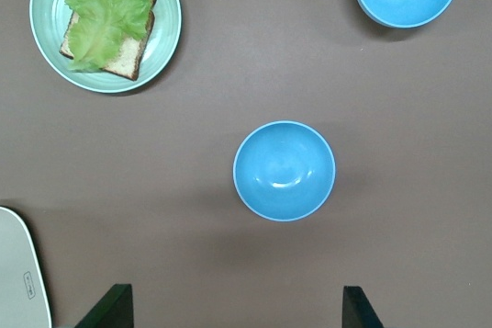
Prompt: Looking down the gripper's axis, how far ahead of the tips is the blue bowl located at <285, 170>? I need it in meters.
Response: 0.349

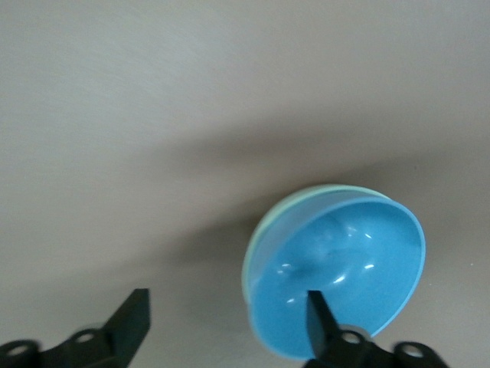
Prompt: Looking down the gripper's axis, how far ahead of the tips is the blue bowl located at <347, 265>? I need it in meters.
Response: 0.090

